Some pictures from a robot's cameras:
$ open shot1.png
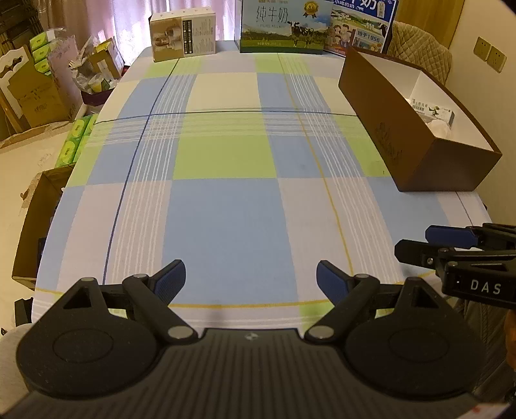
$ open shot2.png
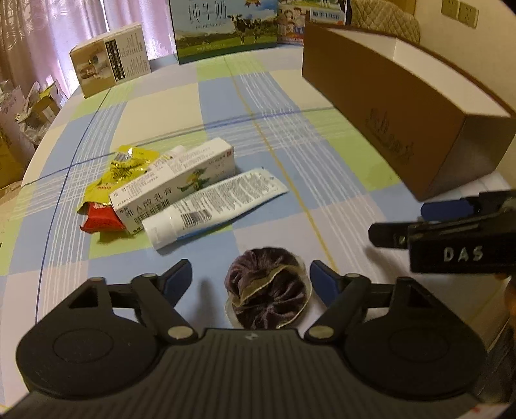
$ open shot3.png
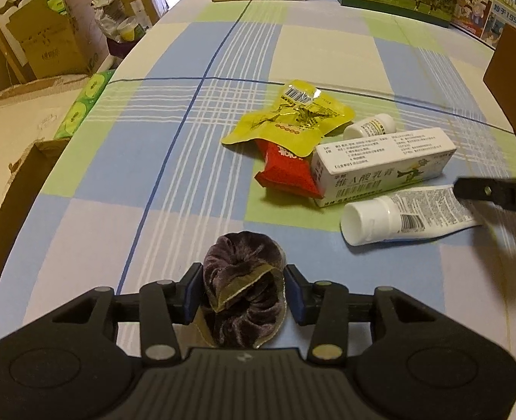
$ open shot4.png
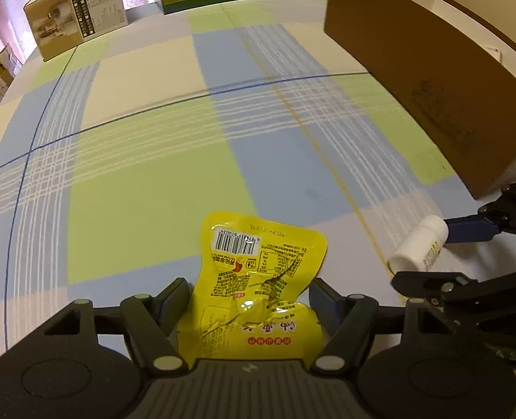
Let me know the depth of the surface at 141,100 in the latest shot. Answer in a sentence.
The estimated depth of the surface at 141,100 in the latest shot from the camera is 26.1 centimeters.

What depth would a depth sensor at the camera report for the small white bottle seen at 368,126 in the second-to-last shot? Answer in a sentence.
The camera is separated from the small white bottle seen at 368,126 in the second-to-last shot by 20.8 centimeters.

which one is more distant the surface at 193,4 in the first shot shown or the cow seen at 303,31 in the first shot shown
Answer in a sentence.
Measured from the camera, the farther of the surface at 193,4 in the first shot shown and the cow seen at 303,31 in the first shot shown is the surface at 193,4 in the first shot shown.

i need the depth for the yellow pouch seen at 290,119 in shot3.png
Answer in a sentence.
The yellow pouch seen at 290,119 in shot3.png has a depth from the camera of 22.0 centimeters.

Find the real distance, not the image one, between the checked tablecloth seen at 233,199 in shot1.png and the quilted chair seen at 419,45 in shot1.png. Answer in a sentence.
The quilted chair seen at 419,45 in shot1.png lies at a distance from the checked tablecloth seen at 233,199 in shot1.png of about 96.5 centimeters.

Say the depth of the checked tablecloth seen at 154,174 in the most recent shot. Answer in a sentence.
From where the picture was taken, the checked tablecloth seen at 154,174 in the most recent shot is about 20.8 centimeters away.

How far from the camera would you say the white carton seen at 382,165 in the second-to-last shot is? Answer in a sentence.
The picture puts the white carton seen at 382,165 in the second-to-last shot at a depth of 17.3 centimeters.

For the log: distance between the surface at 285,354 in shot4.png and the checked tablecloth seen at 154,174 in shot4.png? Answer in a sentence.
A string stretched from the surface at 285,354 in shot4.png to the checked tablecloth seen at 154,174 in shot4.png would measure 16.2 centimeters.

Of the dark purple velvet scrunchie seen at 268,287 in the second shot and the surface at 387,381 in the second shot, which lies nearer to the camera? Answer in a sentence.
Between the dark purple velvet scrunchie seen at 268,287 in the second shot and the surface at 387,381 in the second shot, the one closer to the camera is the surface at 387,381 in the second shot.

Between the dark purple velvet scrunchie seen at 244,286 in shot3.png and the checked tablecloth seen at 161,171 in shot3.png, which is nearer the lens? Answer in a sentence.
Comparing how far the checked tablecloth seen at 161,171 in shot3.png and the dark purple velvet scrunchie seen at 244,286 in shot3.png are from the camera, the nearer is the dark purple velvet scrunchie.

